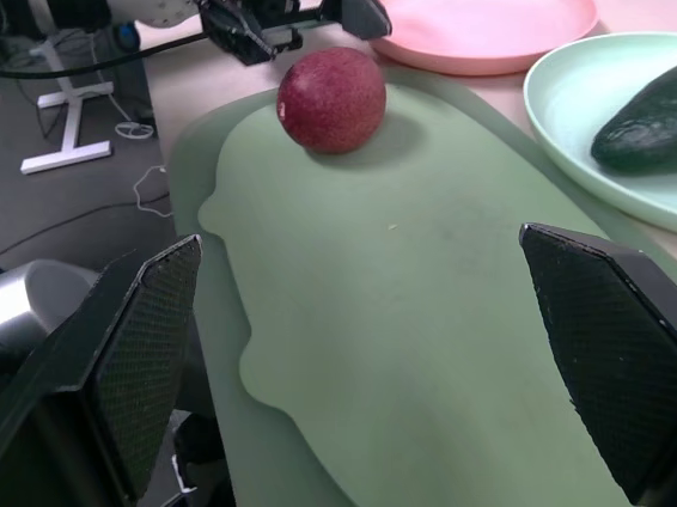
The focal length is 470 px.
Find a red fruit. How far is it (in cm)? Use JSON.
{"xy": [331, 95], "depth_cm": 25.1}
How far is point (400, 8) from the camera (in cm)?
41.2
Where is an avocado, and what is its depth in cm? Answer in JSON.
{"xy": [656, 135], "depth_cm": 22.8}
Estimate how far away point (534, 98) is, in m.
0.290
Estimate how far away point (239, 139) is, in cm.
30.0
